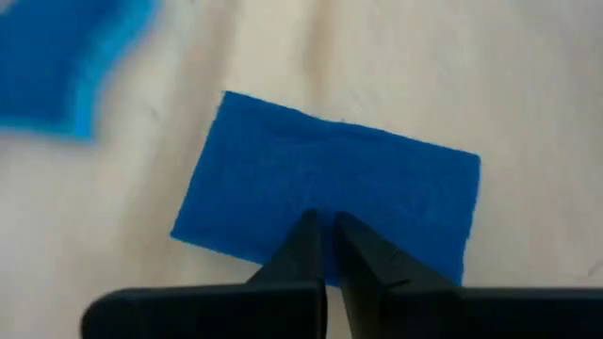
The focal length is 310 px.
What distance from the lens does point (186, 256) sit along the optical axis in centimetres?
11.8

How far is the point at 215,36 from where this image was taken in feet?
0.461

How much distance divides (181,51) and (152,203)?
7.1 centimetres

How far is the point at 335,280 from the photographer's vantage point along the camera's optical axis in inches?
3.87

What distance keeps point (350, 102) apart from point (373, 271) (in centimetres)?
8.5

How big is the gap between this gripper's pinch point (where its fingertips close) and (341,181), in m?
0.016

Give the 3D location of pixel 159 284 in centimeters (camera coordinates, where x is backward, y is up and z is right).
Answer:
(-11.6, -4.3, -5.5)

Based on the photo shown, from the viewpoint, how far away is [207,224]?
0.363 ft

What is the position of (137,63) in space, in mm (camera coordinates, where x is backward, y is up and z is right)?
(-139, 50, -76)

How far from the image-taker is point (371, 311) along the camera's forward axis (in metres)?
0.064

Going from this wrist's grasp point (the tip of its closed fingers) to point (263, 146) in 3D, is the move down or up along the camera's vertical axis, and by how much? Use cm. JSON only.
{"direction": "up", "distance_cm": 2.8}

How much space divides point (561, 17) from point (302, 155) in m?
0.135

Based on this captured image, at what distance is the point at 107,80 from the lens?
13.7 cm

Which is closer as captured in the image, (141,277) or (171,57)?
(141,277)

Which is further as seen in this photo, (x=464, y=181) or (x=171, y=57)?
(x=171, y=57)

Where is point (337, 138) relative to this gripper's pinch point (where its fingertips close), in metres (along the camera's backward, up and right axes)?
(-0.007, 0.031, 0.003)

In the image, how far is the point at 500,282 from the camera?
0.112 meters

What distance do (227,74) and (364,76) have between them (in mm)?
61

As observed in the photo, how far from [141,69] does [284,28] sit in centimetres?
6.8

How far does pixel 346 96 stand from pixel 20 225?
0.145 m

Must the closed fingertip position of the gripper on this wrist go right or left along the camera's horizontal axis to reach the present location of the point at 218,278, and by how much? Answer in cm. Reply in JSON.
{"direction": "left", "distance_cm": 4.3}

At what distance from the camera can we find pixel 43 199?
12.5 cm

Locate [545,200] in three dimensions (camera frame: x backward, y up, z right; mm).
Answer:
(-119, -11, 95)

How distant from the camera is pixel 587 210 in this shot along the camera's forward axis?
11.7cm

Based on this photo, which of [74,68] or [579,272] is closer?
[579,272]
